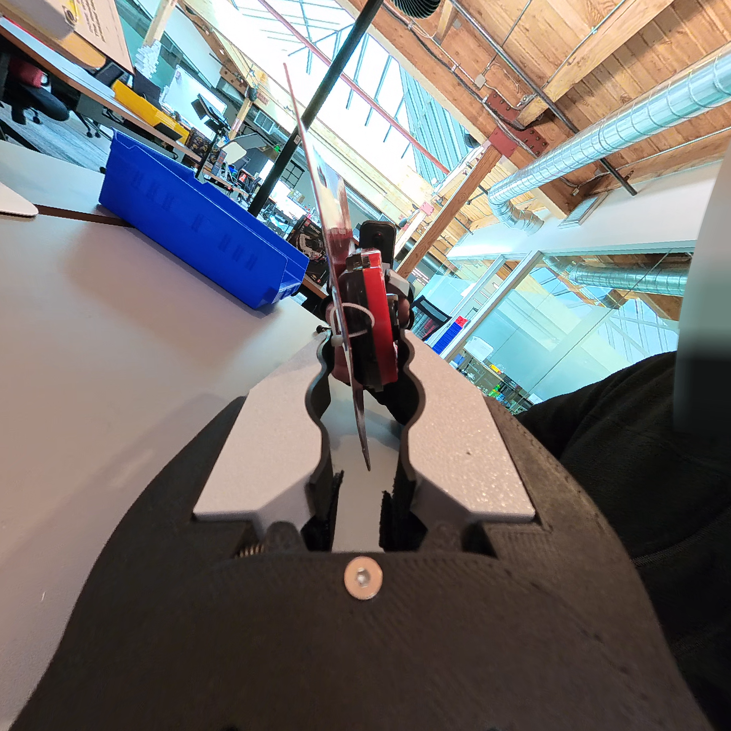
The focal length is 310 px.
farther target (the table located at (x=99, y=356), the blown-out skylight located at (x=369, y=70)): blown-out skylight
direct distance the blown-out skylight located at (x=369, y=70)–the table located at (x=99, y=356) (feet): 20.9
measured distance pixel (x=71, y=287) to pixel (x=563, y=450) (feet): 1.9
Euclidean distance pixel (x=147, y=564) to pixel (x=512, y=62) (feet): 13.1
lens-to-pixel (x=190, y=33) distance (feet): 16.2
